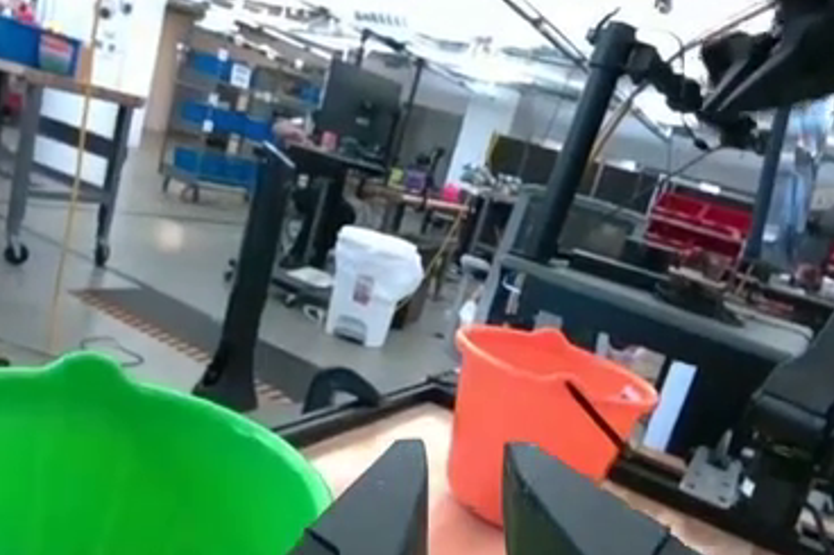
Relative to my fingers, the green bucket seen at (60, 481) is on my left.
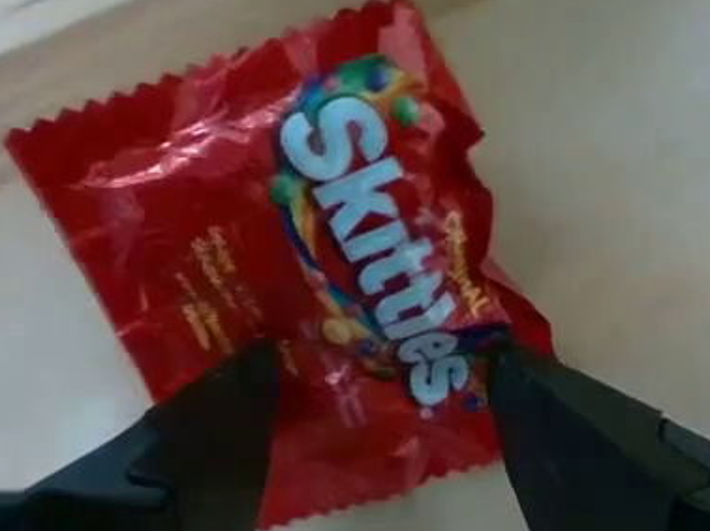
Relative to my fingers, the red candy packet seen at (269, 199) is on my left.
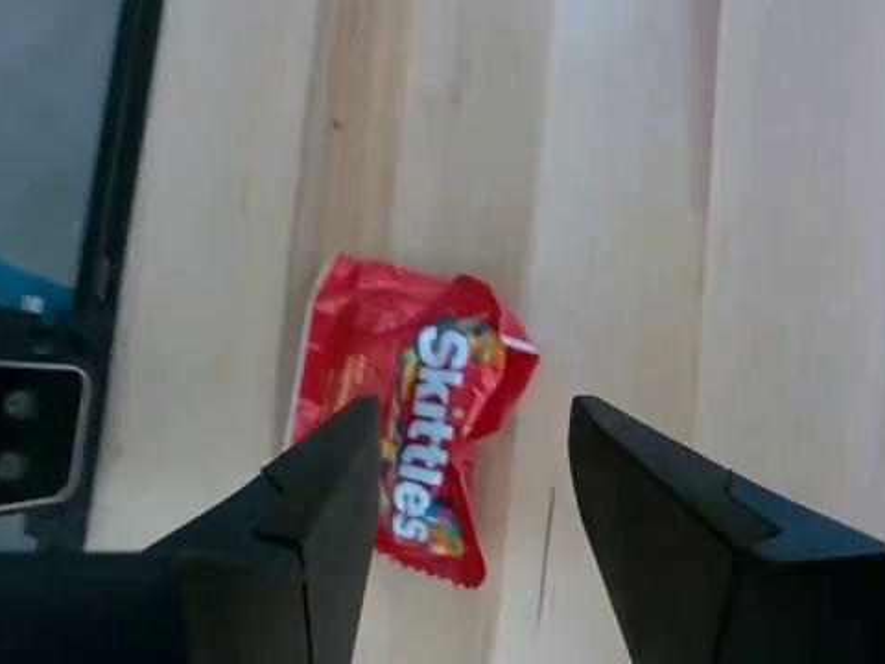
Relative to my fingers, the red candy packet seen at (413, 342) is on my left.
